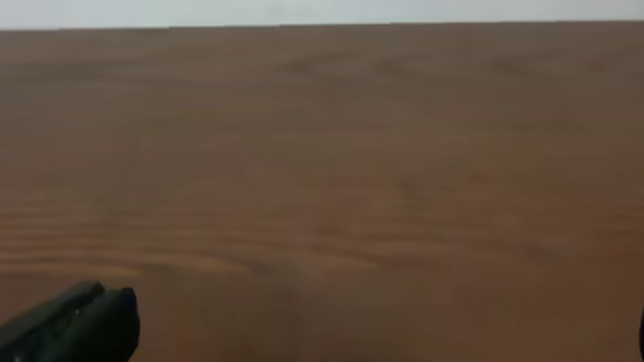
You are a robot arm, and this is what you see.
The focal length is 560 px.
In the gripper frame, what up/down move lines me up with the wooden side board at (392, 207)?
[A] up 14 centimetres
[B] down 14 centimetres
[B]

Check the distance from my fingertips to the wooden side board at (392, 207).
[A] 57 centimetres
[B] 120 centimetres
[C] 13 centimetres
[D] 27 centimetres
[D]

